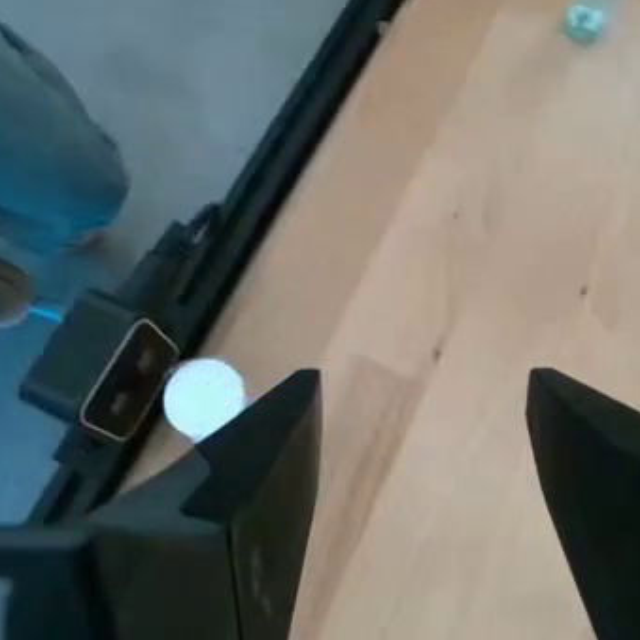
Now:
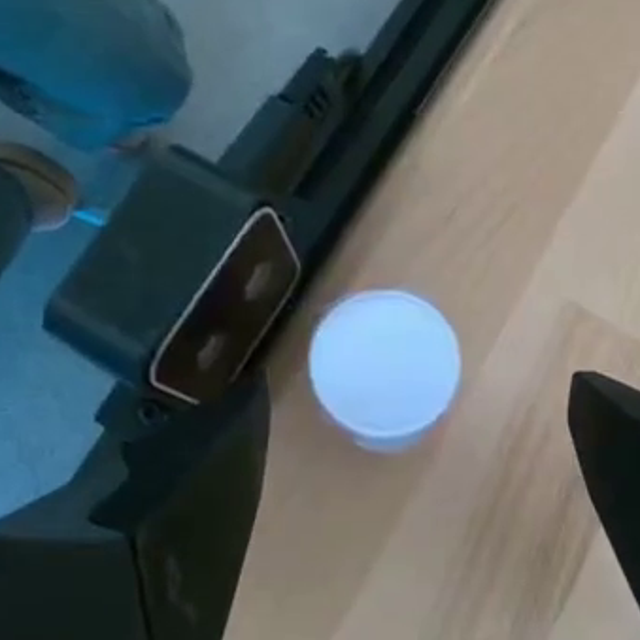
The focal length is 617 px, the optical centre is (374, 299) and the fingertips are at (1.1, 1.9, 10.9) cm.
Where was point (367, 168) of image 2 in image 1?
[225, 281]
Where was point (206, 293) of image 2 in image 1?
[113, 367]
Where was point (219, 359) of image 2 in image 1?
[126, 409]
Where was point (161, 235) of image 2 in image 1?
[86, 339]
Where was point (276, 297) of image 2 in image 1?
[160, 371]
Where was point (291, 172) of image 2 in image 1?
[170, 292]
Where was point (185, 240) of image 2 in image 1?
[99, 341]
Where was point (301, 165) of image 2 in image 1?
[177, 285]
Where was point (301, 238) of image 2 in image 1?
[179, 331]
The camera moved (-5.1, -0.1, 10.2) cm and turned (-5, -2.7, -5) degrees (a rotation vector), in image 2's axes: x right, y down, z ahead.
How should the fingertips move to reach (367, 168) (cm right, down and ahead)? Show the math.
Match in image 1: (225, 281)
Lens distortion: small
Without the rotation = (225, 281) rotated by (5, 2.7, 5) degrees = (259, 216)
Parallax in x = 259 - 367 = -108 px
Pixels from centre = 259 - 374 = -115 px
Depth = (focal length · move right - pixels from centre · move ahead) / parallax = (617 · (-5.1) - (-115) · 10.2) / (-108) = (-3146.7 - (-1173)) / (-108) = -1973.7 / (-108) = 18.3 cm
Right of the camera = (x - centre x) · depth / focal length = (367 - 374) · 18.3 / 617 = -0.2 cm
Down from the camera = (y - centre y) · depth / focal length = (168 - 299) · 18.3 / 617 = -3.9 cm
From the fingertips = (right, down, depth) - fingertips = (-0.2, -3.9, 18.3) - (1.1, 1.9, 10.9) = (-1.3, -5.8, 7.4) cm
Between the fingers? no
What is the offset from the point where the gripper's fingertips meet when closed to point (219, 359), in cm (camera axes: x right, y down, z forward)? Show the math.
Match in image 1: (126, 409)
Lens distortion: small
Without the rotation = (126, 409) rotated by (5, 2.7, 5) degrees = (155, 333)
Parallax in x = 155 - 219 = -64 px
Pixels from centre = 155 - 374 = -219 px
Depth = (focal length · move right - pixels from centre · move ahead) / parallax = (617 · (-5.1) - (-219) · 10.2) / (-64) = (-3146.7 - (-2233.8)) / (-64) = -912.9 / (-64) = 14.3 cm
Right of the camera = (x - centre x) · depth / focal length = (219 - 374) · 14.3 / 617 = -3.6 cm
Down from the camera = (y - centre y) · depth / focal length = (359 - 299) · 14.3 / 617 = 1.4 cm
From the fingertips = (right, down, depth) - fingertips = (-3.6, 1.4, 14.3) - (1.1, 1.9, 10.9) = (-4.7, -0.5, 3.4) cm
Between the fingers? no
